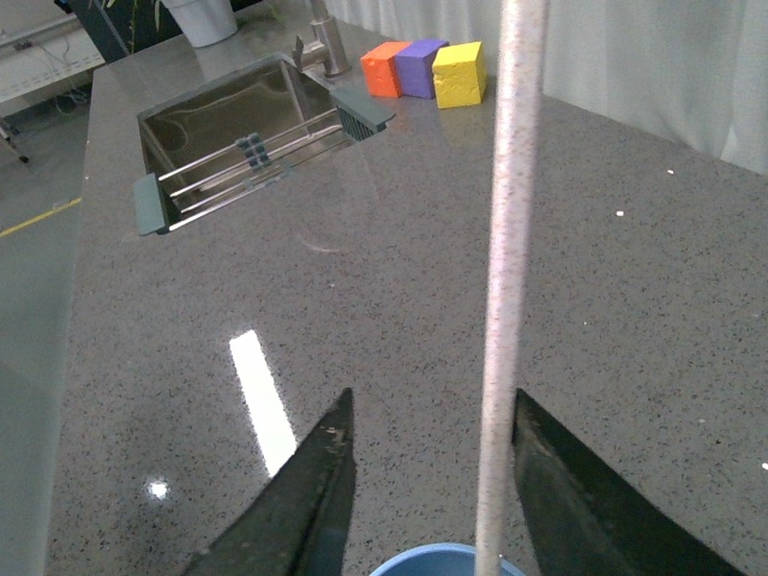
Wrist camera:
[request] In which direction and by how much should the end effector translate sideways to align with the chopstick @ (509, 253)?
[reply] My estimate is 1.3 centimeters right.
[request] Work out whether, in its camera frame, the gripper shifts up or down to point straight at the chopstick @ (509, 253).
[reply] Up, toward the chopstick @ (509, 253).
